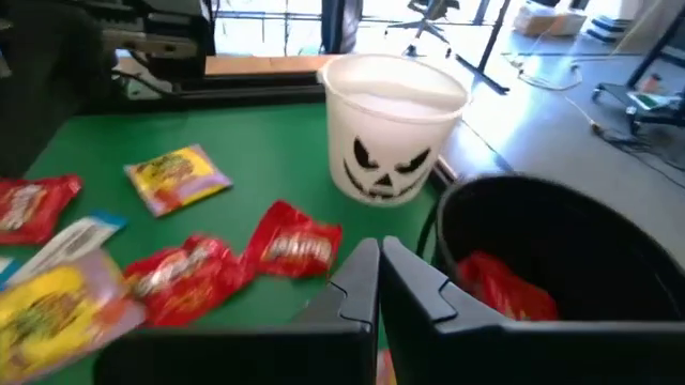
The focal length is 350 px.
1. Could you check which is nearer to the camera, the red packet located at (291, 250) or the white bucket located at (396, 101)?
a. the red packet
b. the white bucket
a. the red packet
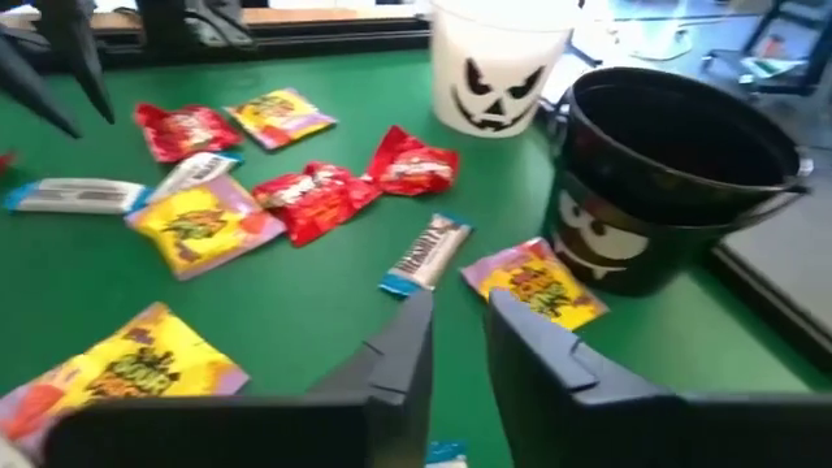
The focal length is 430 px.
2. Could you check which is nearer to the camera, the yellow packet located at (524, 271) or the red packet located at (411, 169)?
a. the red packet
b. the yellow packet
b. the yellow packet
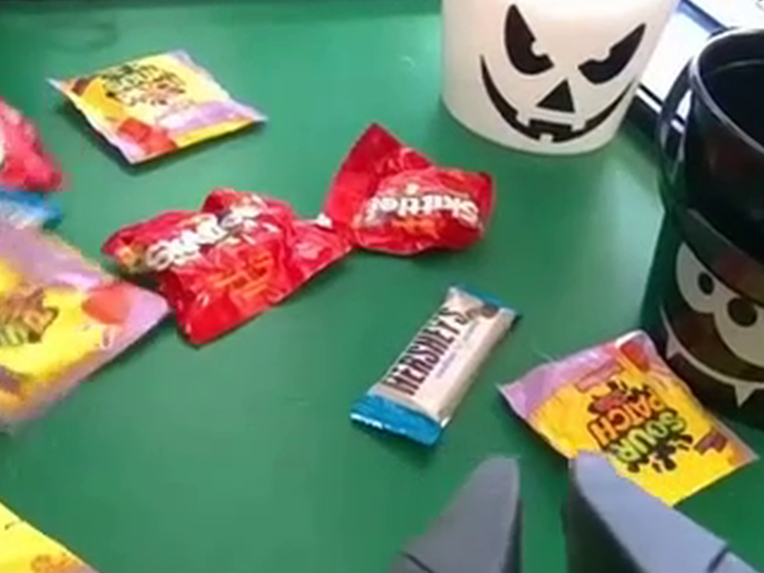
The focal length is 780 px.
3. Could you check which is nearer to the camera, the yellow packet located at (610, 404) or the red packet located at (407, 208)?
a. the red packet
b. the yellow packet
b. the yellow packet
